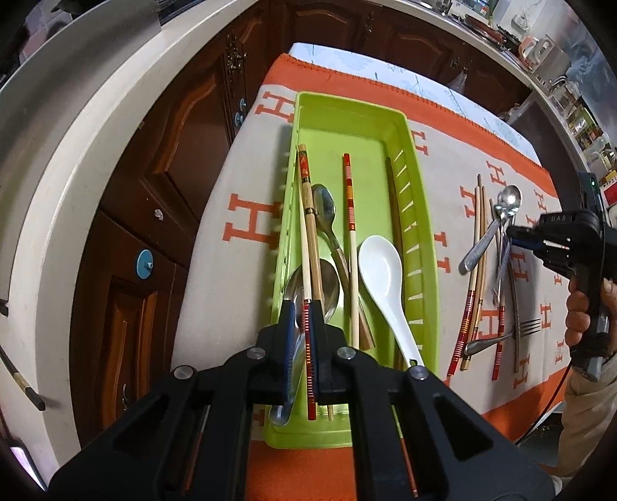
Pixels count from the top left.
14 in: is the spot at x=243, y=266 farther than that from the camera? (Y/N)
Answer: N
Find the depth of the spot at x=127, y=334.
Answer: The camera's distance to the spot at x=127, y=334 comes out to 8.2 in.
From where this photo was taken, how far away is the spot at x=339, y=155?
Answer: Along the camera's viewing axis, the spot at x=339, y=155 is 9.2 in out.
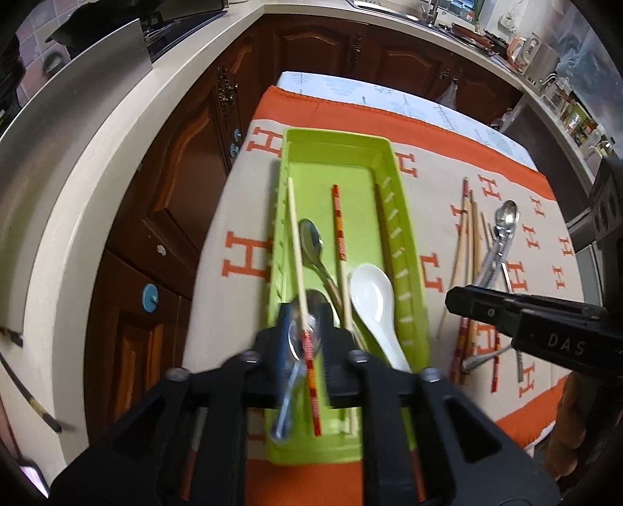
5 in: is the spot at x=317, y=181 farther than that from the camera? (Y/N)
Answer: Y
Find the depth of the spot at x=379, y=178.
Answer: The camera's distance to the spot at x=379, y=178 comes out to 10.1 in.
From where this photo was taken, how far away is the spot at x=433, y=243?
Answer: Along the camera's viewing axis, the spot at x=433, y=243 is 9.5 in out.
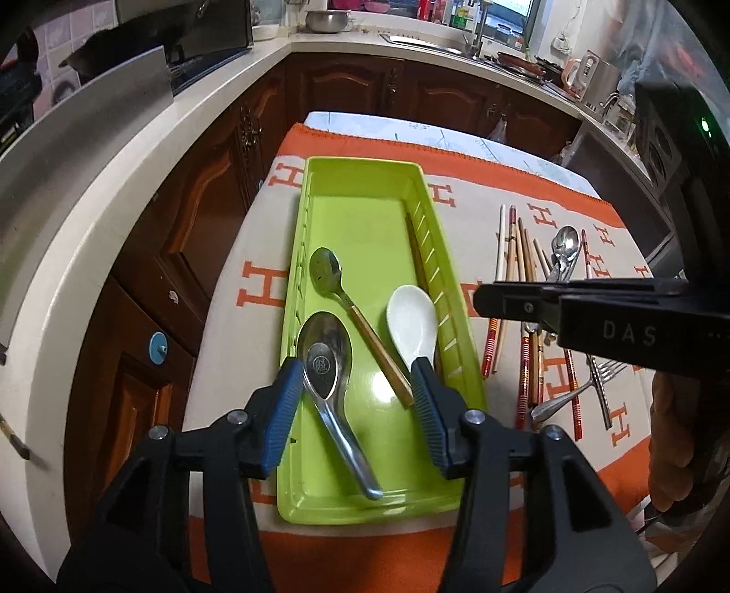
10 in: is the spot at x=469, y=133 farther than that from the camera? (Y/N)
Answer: Y
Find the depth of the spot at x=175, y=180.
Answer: The camera's distance to the spot at x=175, y=180 comes out to 10.1 in.
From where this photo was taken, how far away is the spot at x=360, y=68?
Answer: Along the camera's viewing axis, the spot at x=360, y=68 is 26.2 in out.
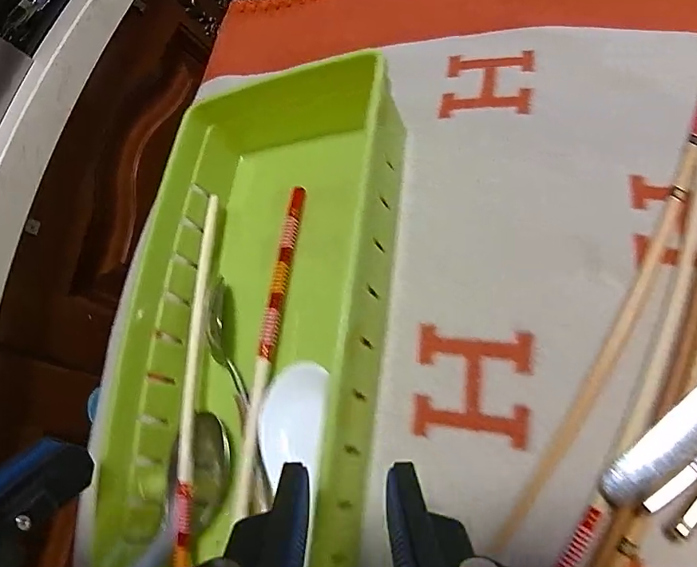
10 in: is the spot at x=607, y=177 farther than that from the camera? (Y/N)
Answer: N
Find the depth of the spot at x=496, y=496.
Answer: The camera's distance to the spot at x=496, y=496 comes out to 6.3 in.
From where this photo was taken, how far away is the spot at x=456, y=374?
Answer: Along the camera's viewing axis, the spot at x=456, y=374 is 7.3 in out.
